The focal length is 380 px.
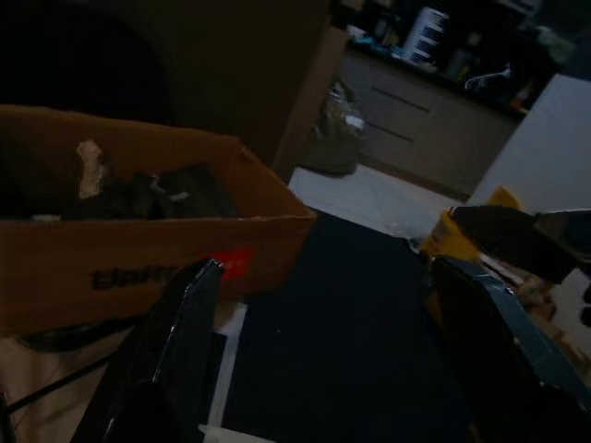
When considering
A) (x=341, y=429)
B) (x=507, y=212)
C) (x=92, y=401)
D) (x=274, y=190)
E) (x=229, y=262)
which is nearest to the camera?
(x=92, y=401)

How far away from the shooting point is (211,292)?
10.1cm

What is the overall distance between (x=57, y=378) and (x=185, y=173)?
576mm

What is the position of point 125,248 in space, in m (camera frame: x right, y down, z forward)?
(-0.207, 0.035, 0.444)

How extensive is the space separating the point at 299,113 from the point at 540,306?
0.997 m

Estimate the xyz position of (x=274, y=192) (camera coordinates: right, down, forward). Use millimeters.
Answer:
(-51, -53, 754)

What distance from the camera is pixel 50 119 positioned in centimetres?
59.4

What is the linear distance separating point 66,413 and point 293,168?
708 mm

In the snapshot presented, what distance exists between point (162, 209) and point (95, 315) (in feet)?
0.522

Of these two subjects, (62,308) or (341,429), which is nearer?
(62,308)

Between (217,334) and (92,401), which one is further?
(217,334)

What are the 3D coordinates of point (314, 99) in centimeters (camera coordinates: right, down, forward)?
(3.2, -27.0, 85.2)

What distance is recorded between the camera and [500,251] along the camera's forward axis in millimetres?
188

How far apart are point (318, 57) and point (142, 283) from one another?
1.935 feet

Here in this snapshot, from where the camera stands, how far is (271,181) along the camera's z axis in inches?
29.93

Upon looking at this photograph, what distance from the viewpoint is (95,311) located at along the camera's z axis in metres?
0.479

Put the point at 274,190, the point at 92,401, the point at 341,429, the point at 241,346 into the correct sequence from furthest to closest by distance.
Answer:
the point at 241,346 > the point at 341,429 > the point at 274,190 > the point at 92,401

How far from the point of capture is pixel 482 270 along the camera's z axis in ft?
0.302

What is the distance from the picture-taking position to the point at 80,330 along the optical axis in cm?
49.8

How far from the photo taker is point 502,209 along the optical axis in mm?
182

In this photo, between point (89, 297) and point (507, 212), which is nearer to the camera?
point (507, 212)

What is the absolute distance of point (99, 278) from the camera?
448 millimetres

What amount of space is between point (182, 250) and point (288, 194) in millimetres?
281
